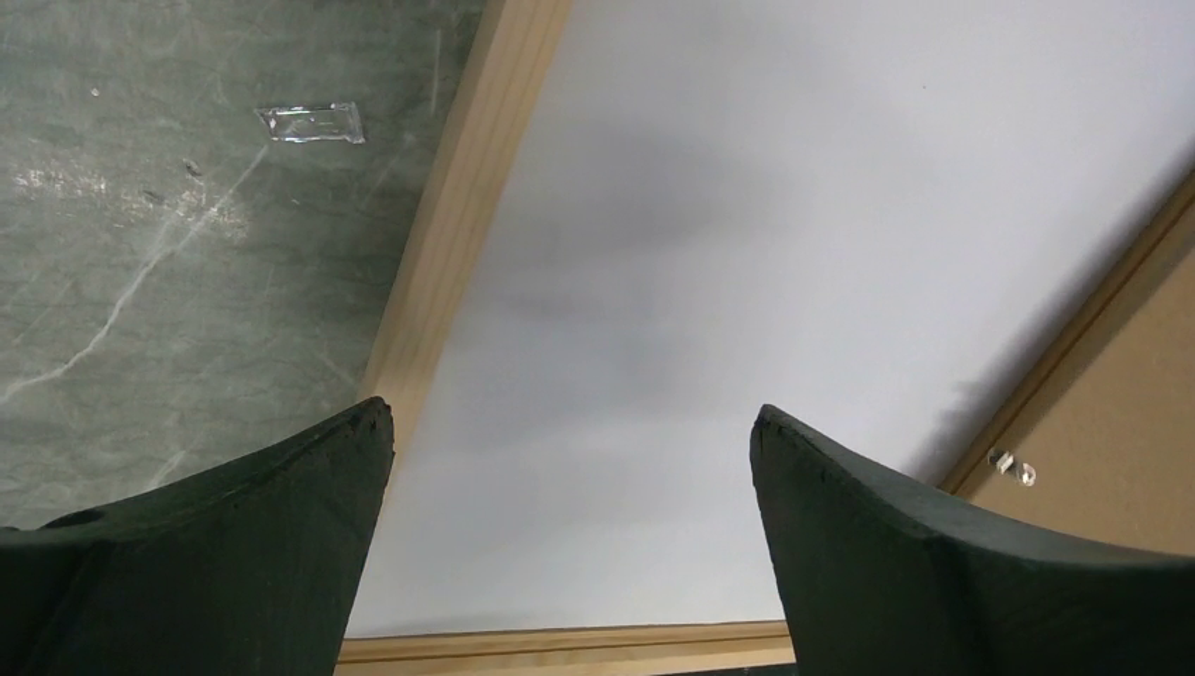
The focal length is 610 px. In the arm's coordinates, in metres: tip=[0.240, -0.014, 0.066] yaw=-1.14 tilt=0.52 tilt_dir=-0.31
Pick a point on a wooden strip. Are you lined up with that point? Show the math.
Wooden strip: pixel (520, 27)
Spot straight below the gripper: (510, 309)
Gap right in the image ≈ 0.002 m
Gap up in the image ≈ 0.084 m
Image right, in the arm's axes = (cos(yaw), sin(yaw)) = (cos(-1.14), sin(-1.14)) = (0.418, -0.909)
Image up, in the arm's axes = (-sin(yaw), cos(yaw)) = (0.909, 0.418)
Move = gap right × image right + gap up × image up = 0.002 × (0.418, -0.909) + 0.084 × (0.909, 0.418) = (0.077, 0.033) m
New position = tip + move = (0.240, -0.014) + (0.077, 0.033) = (0.317, 0.019) m
Length of the move = √(0.077² + 0.033²) = 0.084 m
Lined up (within 0.02 m)? 0.084 ≥ 0.02, so no
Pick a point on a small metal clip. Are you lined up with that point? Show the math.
Small metal clip: pixel (1006, 464)
Spot straight below the gripper: (510, 309)
Gap right in the image ≈ 0.258 m
Gap up in the image ≈ -0.124 m
Image right, in the arm's axes = (cos(yaw), sin(yaw)) = (cos(-1.14), sin(-1.14)) = (0.418, -0.909)
Image up, in the arm's axes = (-sin(yaw), cos(yaw)) = (0.909, 0.418)
Move = gap right × image right + gap up × image up = 0.258 × (0.418, -0.909) + (-0.124) × (0.909, 0.418) = (-0.005, -0.286) m
New position = tip + move = (0.240, -0.014) + (-0.005, -0.286) = (0.235, -0.300) m
Length of the move = √((-0.005)² + (-0.286)²) = 0.286 m
Lined up (within 0.02 m)? 0.286 ≥ 0.02, so no
